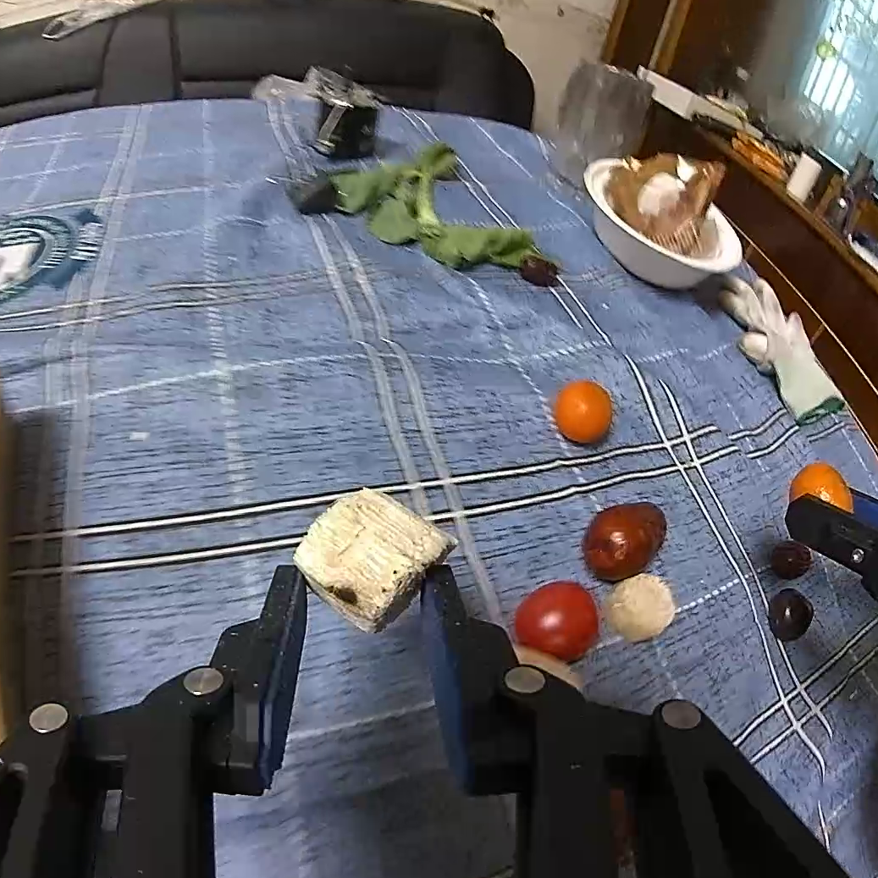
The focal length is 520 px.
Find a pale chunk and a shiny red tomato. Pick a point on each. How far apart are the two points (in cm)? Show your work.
Pale chunk: at (368, 549), depth ~ 11.1 cm
Shiny red tomato: at (557, 617), depth ~ 16.3 cm
Offset across the image ~ 7.5 cm
Depth offset = 16.3 - 11.1 = 5.2 cm
Distance = sqrt(offset across the image**2 + depth offset**2) = sqrt(7.5**2 + 5.2**2) = 9.1 cm
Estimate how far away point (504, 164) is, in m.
0.47
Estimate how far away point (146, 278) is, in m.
0.28
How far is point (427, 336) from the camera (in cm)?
27.5
